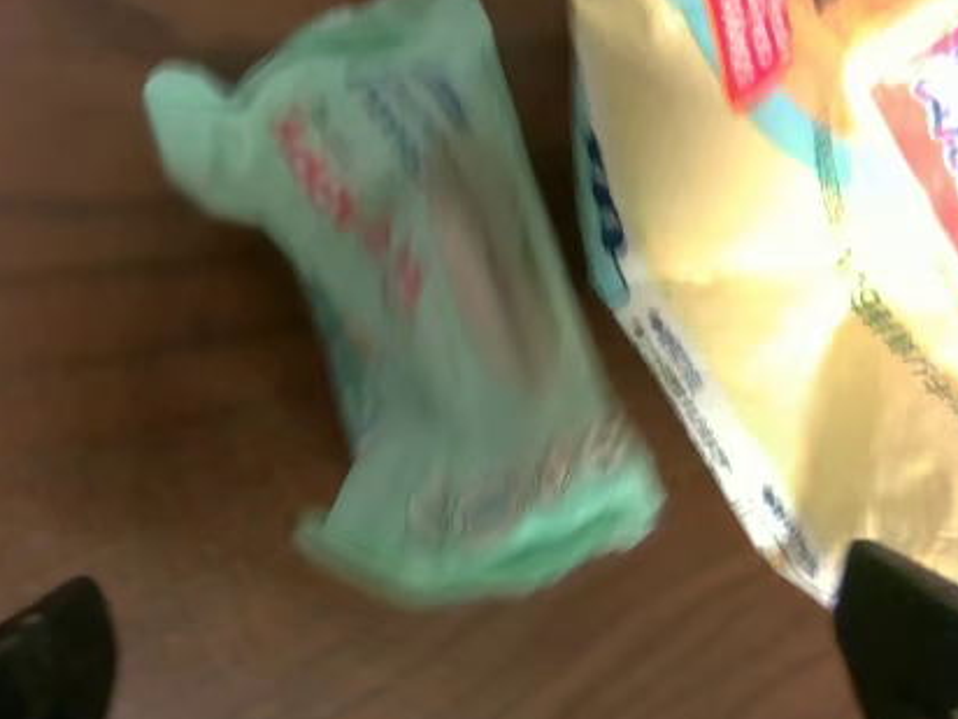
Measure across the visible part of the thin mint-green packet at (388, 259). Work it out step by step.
Actual size ≈ 11.2 cm
Edges: (306, 28), (507, 591)
Size in pixels = √((507 - 306)² + (591 - 28)²) = 598 px
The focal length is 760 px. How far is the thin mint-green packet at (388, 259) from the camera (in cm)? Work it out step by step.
Depth = focal length · actual size / size in pixels = 760 · 11.2 / 598 = 14.2 cm
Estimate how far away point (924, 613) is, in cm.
7.6
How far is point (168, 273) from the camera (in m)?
0.161
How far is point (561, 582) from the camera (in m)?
0.172
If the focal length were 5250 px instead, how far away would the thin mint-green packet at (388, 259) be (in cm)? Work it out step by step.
Depth = focal length · actual size / size in pixels = 5250 · 11.2 / 598 = 98.3 cm
